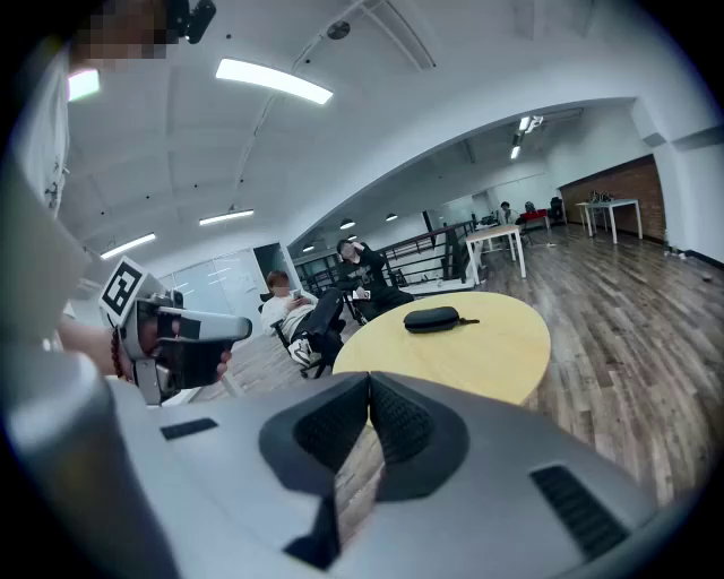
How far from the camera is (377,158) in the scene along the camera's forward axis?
2.429 m

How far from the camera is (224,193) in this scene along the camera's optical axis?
9.696ft

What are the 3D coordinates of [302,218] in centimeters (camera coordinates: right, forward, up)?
(-175.5, 436.0, 185.8)

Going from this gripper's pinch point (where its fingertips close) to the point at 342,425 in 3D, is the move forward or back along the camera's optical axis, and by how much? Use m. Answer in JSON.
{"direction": "back", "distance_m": 0.033}

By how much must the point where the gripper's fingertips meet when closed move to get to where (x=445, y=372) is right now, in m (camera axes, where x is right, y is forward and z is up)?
(0.163, 0.194, -0.119)

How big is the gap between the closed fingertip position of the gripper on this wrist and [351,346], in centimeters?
46.0

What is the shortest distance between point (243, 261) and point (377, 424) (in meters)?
5.389

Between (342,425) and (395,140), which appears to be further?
(395,140)

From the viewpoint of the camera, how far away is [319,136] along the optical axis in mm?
2685

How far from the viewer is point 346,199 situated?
320.4cm

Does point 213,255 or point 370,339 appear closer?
point 370,339

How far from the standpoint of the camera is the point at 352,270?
1.814 metres

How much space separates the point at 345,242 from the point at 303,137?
2597 millimetres

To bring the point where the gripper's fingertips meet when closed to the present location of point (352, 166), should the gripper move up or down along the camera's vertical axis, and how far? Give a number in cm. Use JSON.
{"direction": "up", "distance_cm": 225.5}

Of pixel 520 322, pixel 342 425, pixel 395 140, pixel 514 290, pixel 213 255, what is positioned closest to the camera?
pixel 342 425

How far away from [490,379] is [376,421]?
0.267 metres

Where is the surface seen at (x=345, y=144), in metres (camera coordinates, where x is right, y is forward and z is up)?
(-0.382, 2.590, 2.608)

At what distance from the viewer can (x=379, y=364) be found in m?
0.402

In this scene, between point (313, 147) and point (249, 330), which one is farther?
point (313, 147)

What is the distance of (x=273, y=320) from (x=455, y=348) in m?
1.494

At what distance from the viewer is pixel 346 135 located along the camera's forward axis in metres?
2.471

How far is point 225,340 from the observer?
0.495 ft

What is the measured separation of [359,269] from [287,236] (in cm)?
451.0

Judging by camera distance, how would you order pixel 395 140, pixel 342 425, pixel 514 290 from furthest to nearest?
pixel 395 140 > pixel 514 290 > pixel 342 425

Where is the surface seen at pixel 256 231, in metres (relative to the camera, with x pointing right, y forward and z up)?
(-3.284, 4.452, 1.643)

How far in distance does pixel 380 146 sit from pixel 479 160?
11.479 ft

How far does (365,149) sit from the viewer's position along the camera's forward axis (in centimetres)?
245.8
